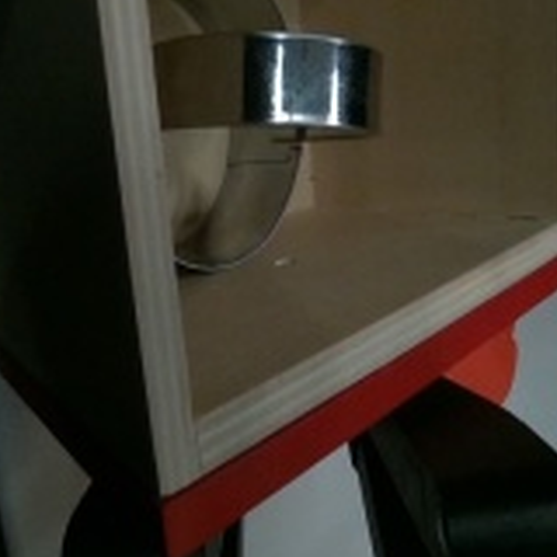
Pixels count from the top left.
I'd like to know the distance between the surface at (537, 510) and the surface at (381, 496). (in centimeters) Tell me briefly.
Roughly 5 centimeters.
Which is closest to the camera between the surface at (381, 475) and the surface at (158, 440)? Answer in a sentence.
That's the surface at (158, 440).
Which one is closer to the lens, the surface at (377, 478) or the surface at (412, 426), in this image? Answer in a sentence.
The surface at (412, 426) is closest.
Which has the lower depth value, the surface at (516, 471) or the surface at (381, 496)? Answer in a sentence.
I'd say the surface at (516, 471).
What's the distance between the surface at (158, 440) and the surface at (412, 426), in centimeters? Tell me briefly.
Roughly 4 centimeters in a straight line.
